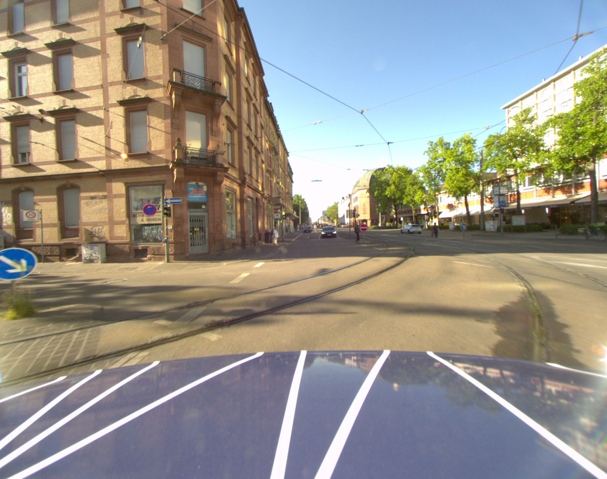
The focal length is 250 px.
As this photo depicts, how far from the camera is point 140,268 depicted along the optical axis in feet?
40.4

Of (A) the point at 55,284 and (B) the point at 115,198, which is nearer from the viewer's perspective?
(A) the point at 55,284

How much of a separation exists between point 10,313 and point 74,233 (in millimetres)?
10098

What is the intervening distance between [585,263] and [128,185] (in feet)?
81.2

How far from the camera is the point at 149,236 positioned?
12.8 meters

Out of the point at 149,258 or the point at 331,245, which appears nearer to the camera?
the point at 149,258

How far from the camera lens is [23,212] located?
14505mm

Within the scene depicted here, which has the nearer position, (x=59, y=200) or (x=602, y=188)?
(x=59, y=200)

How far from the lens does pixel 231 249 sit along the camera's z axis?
15027 millimetres

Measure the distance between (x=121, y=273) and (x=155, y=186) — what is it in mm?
4535

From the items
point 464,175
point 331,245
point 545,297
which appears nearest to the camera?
point 545,297

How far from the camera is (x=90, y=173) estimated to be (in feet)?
43.4

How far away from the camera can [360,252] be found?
23.2 metres

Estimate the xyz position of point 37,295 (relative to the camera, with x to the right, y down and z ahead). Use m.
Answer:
(-8.35, 1.75, 7.79)

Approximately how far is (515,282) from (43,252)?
2313 centimetres

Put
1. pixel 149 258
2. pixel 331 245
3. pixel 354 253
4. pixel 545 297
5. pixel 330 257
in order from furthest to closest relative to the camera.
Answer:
1. pixel 331 245
2. pixel 354 253
3. pixel 330 257
4. pixel 149 258
5. pixel 545 297

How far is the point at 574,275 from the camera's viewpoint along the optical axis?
10297 millimetres

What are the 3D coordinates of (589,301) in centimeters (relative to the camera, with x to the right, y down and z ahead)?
(793, 171, 690)

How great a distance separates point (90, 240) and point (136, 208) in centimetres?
332

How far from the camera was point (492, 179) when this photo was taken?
30.4 meters

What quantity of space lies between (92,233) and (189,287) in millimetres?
10074

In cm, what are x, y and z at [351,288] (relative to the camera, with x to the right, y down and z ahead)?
(183, 186, 950)

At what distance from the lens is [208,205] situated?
1354cm
